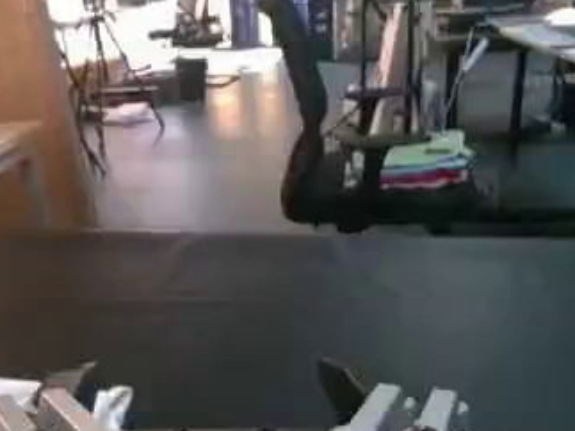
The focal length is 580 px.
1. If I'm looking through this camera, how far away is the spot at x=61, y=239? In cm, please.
It's roughly 67.6 cm from the lens.
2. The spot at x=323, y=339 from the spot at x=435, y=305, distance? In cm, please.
Looks like 10.6 cm.
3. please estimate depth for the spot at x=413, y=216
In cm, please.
165.9 cm, roughly.
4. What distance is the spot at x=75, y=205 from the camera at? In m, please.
It's about 1.357 m away.
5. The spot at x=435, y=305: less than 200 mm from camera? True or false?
false
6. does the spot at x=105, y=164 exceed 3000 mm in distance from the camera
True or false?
true
